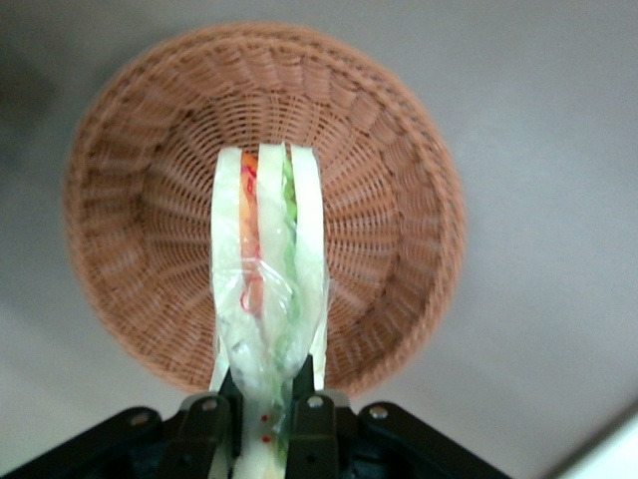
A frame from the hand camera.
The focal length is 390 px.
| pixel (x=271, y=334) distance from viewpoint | 13.5 cm |
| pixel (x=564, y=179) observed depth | 30.8 cm |
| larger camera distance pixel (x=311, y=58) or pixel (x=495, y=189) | pixel (x=495, y=189) |
